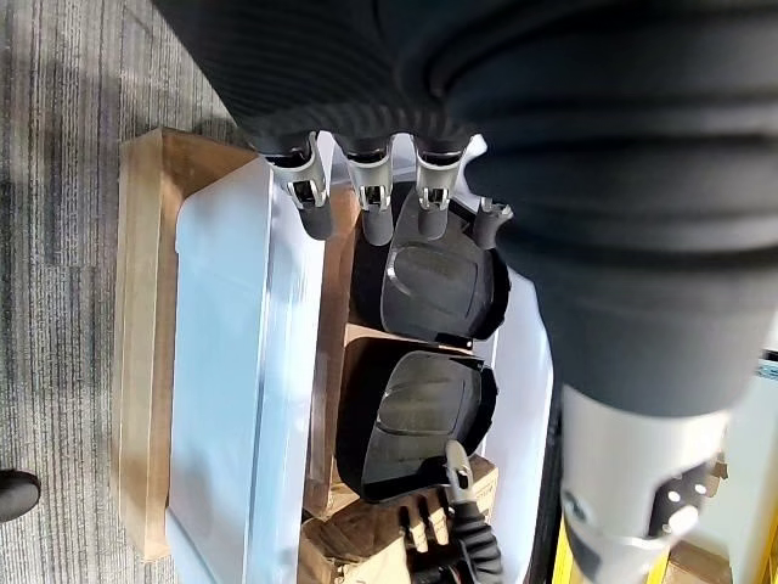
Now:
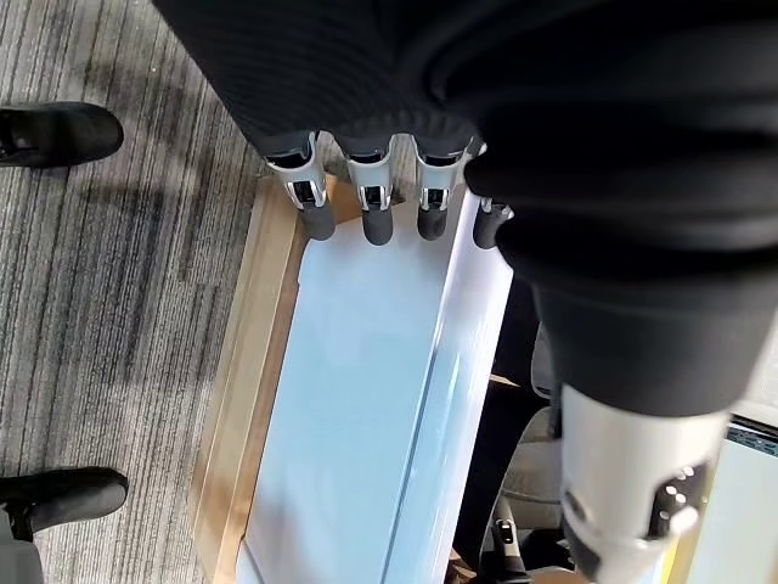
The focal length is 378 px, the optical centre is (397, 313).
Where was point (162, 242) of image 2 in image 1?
[19, 226]
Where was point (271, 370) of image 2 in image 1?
[164, 343]
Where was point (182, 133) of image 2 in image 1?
[19, 100]
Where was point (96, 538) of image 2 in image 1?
[17, 539]
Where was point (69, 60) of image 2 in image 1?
out of view
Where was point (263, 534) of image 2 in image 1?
[182, 495]
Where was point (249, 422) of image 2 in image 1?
[151, 397]
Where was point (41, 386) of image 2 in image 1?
out of view
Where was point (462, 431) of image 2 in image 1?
[300, 354]
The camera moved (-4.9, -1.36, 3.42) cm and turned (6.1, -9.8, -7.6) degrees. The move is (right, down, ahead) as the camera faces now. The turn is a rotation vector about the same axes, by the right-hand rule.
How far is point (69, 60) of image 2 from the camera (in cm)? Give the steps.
Match in image 1: out of view, so can't triangulate
Depth ~ 46.1 cm
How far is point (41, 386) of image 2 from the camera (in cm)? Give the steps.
Match in image 1: out of view, so can't triangulate
Depth ~ 49.2 cm
